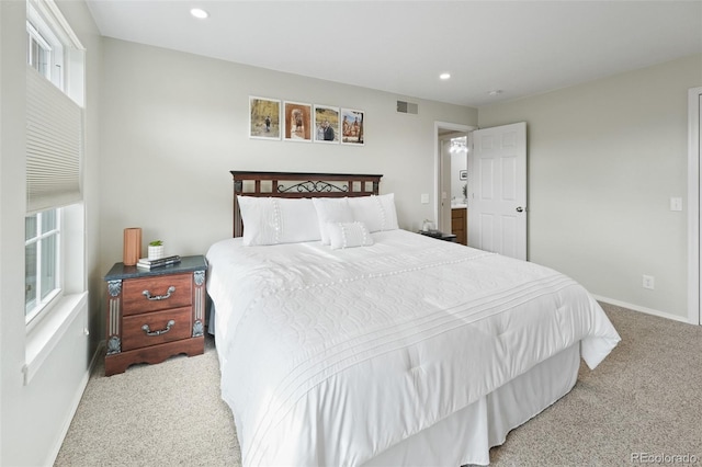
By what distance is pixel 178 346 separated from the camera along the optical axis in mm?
2480

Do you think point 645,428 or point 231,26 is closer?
point 645,428

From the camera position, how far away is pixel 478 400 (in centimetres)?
147

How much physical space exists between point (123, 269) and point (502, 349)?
254 cm

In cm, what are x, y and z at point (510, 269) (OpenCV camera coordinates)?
(98, 22, 206)

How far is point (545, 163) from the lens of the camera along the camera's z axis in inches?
164

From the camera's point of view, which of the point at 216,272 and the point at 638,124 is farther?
the point at 638,124

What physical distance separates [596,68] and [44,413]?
191 inches

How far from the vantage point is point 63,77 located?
6.60 ft

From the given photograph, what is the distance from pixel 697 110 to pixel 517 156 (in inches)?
64.2

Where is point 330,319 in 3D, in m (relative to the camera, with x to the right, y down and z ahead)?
(-0.08, 0.33, 1.28)

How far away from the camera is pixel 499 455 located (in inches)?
61.7

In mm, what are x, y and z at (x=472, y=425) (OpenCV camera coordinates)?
(534, 849, 1479)

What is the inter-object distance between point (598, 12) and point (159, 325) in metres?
3.79

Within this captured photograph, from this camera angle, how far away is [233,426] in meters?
1.78

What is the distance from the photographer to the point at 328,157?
370cm

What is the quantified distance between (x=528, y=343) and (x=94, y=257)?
289 cm

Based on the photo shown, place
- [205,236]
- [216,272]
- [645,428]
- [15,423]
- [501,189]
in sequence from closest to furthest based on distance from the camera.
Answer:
[15,423], [645,428], [216,272], [205,236], [501,189]

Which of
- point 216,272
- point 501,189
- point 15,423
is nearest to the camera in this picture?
point 15,423

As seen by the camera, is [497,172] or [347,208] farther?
[497,172]

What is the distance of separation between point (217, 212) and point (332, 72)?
1.81 meters

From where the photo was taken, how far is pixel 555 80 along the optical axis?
370 cm

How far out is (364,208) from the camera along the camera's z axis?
334 cm
